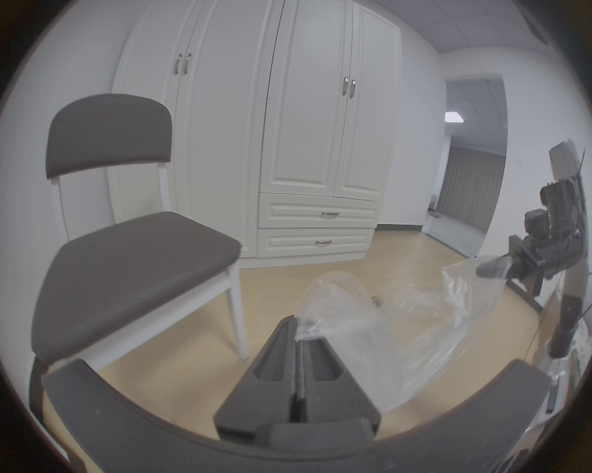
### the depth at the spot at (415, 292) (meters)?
The depth is 0.826 m.

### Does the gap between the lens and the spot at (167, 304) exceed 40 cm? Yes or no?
No.

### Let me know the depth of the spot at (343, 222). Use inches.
37.5 in, roughly.

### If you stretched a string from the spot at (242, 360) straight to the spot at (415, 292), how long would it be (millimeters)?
~1005 mm

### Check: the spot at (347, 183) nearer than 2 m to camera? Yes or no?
Yes.

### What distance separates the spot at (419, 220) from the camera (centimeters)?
The spot at (419, 220) sits about 204.4 cm away.

